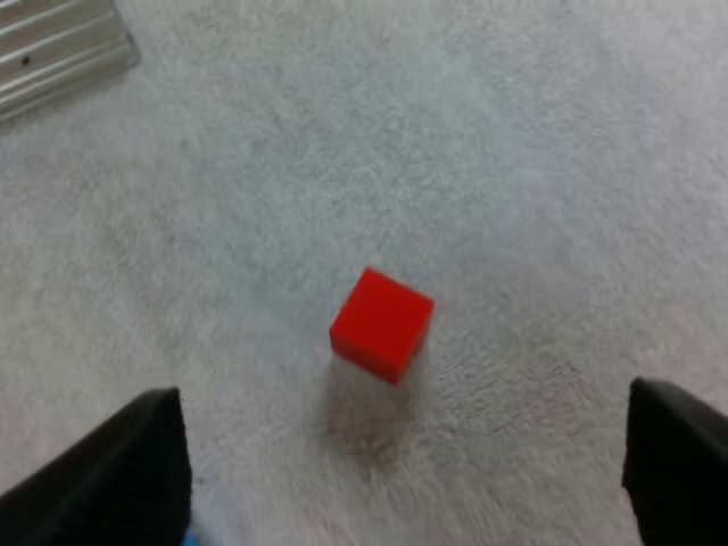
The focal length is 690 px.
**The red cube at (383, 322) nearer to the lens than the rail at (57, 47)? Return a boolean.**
true

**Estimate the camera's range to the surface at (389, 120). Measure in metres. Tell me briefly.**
0.415 meters from the camera.

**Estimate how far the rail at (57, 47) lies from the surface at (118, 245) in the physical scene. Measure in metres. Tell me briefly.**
0.136 meters or so.

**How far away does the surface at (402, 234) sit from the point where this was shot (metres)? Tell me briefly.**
0.387 meters, roughly.

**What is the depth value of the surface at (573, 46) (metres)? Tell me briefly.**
Approximately 0.436 meters.

